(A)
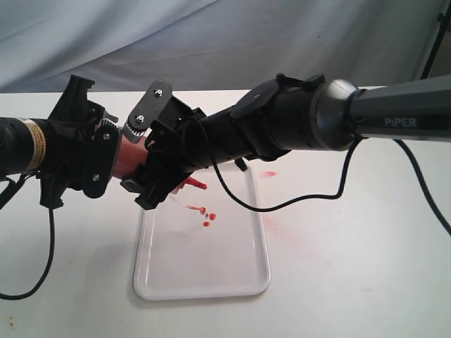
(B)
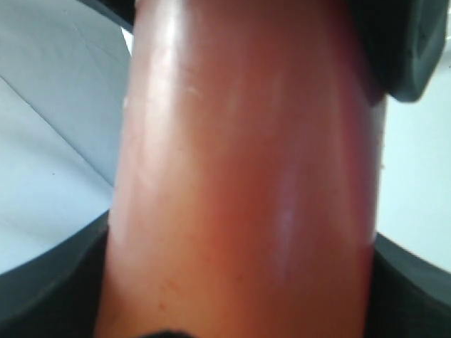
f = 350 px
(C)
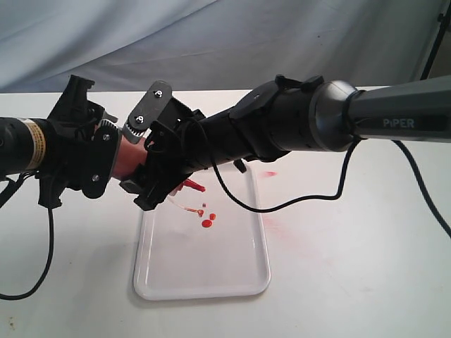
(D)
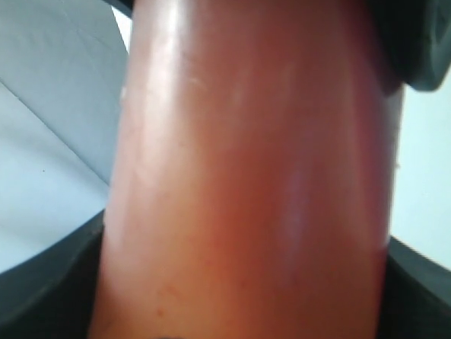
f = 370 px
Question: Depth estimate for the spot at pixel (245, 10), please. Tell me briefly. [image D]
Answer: The depth is 0.066 metres.

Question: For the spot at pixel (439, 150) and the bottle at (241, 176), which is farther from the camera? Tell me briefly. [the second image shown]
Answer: The spot at pixel (439, 150) is farther.

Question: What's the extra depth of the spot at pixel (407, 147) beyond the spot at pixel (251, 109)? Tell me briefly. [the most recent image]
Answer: Estimated 0.155 metres.

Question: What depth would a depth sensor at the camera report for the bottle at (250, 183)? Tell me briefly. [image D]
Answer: It's 0.067 metres away.

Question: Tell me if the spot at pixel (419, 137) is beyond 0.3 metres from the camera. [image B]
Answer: No.

